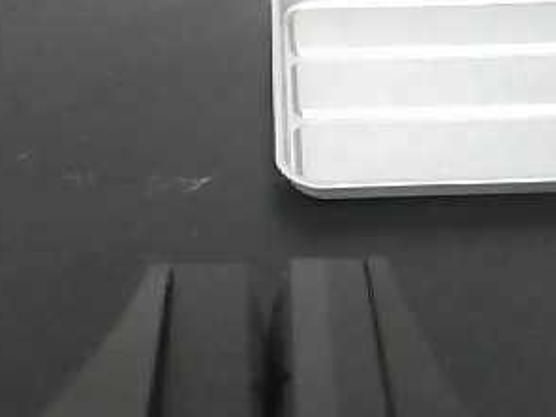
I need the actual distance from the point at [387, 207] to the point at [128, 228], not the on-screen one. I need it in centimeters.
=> 9.3 centimeters
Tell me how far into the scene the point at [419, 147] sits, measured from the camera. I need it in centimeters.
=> 35.7 centimeters
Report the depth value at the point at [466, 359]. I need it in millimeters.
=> 287 millimeters
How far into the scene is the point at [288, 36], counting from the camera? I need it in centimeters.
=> 41.1 centimeters
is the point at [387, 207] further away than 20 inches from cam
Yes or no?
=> no
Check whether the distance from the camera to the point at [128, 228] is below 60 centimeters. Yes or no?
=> yes
